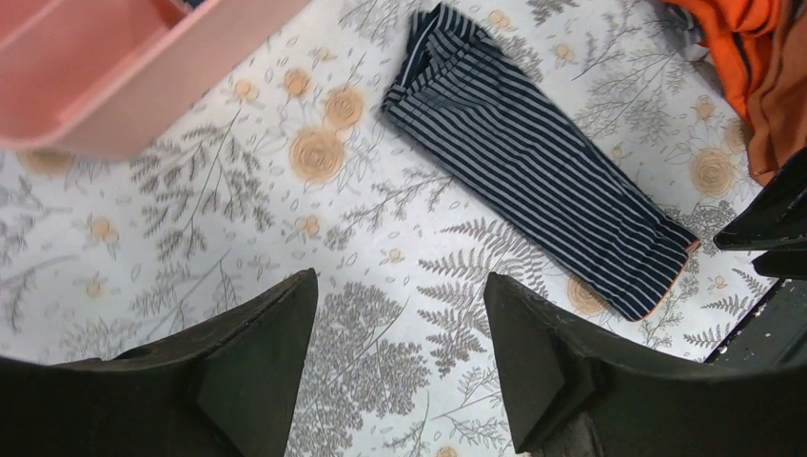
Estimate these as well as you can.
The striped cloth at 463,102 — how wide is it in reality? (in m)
It's about 0.090 m across.

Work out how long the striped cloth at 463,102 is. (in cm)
26.4 cm end to end.

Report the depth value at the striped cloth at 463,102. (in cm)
The depth is 31.1 cm.

